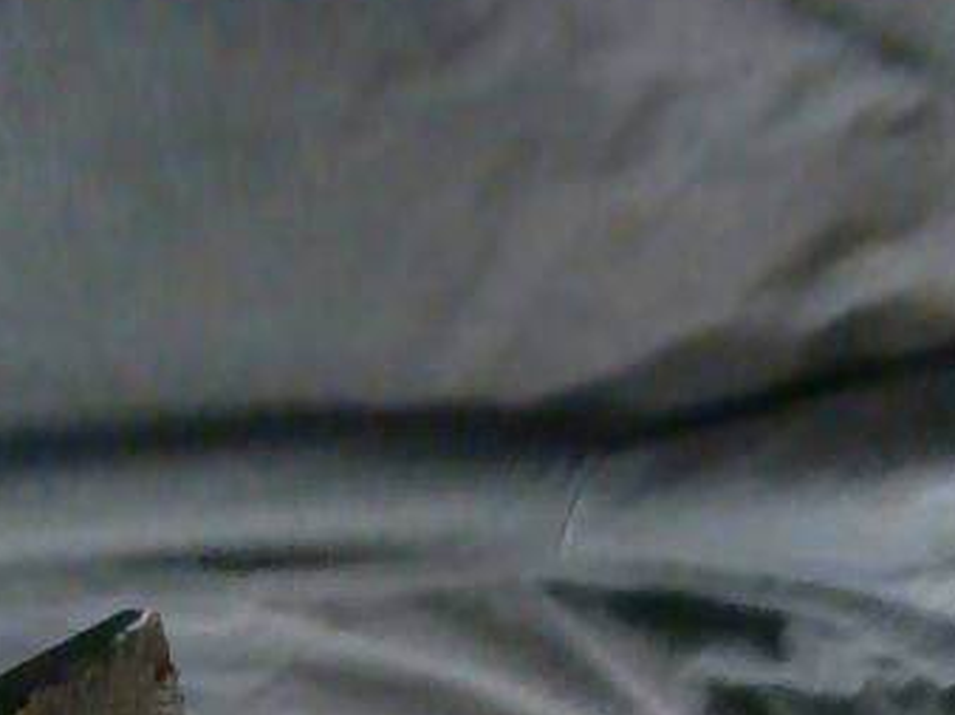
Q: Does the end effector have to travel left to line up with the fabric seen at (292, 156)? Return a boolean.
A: True
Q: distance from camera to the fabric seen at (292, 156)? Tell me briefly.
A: Close to 10 inches.
